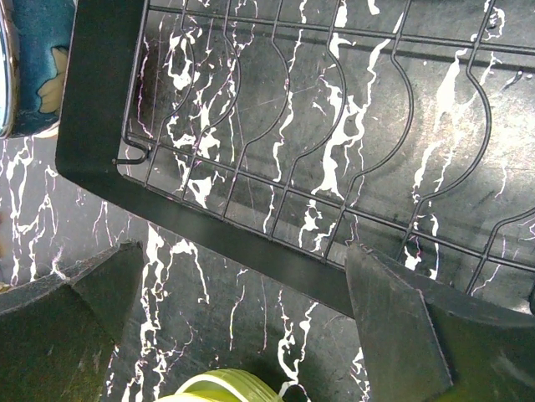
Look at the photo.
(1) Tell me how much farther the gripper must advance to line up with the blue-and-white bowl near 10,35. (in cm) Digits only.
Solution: 11.7
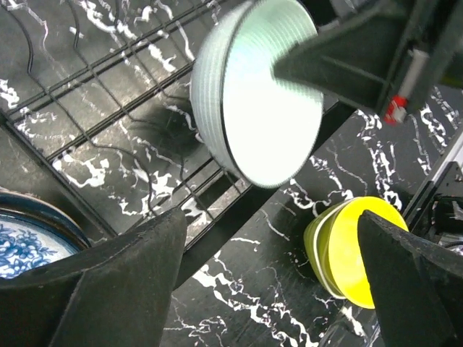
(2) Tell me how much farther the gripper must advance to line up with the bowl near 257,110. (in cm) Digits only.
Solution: 9.5
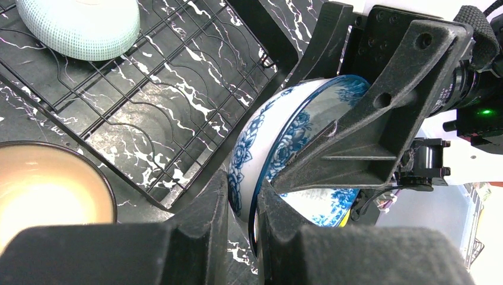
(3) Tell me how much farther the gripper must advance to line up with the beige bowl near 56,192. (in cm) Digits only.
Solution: 2.6
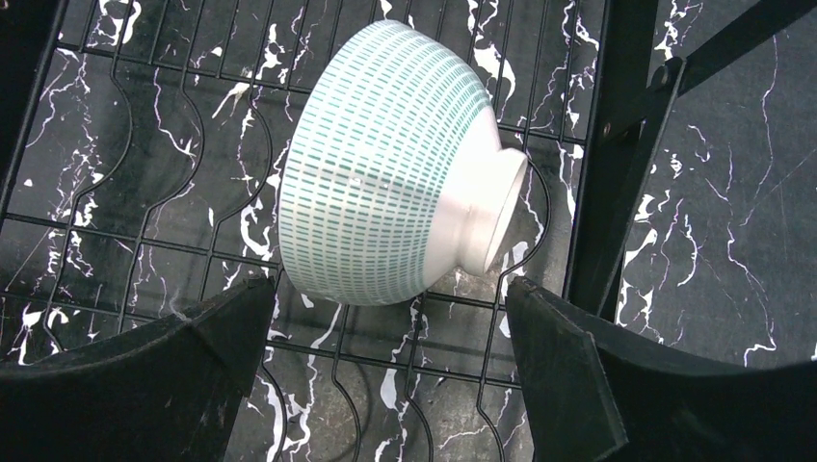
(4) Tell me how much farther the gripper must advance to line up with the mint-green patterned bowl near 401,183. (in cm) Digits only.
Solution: 0.8
